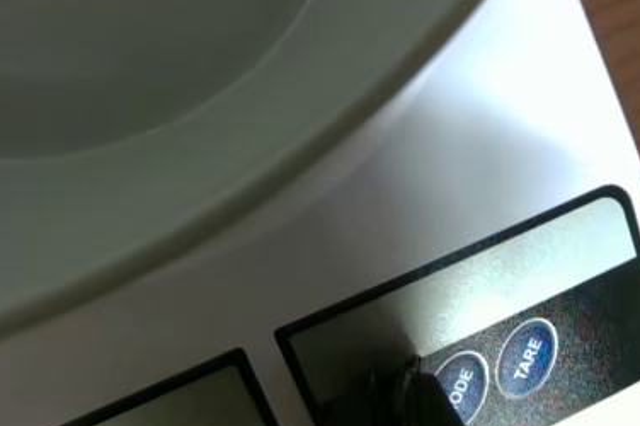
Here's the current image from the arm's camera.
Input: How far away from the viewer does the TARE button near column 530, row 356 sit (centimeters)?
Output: Approximately 10.2 cm.
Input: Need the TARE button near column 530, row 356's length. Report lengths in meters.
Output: Maybe 0.016 m.
